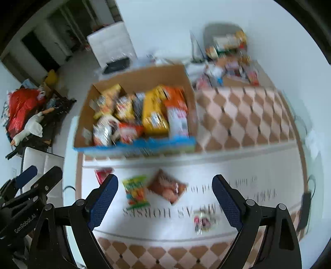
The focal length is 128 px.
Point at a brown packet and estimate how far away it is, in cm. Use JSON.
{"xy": [167, 187], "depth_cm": 33.1}
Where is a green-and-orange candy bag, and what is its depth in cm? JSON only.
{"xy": [135, 191], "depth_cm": 31.5}
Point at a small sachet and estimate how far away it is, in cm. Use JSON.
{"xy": [204, 222], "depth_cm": 28.1}
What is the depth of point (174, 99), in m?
0.37
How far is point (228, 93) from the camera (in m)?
0.41
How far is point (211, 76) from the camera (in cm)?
81.0
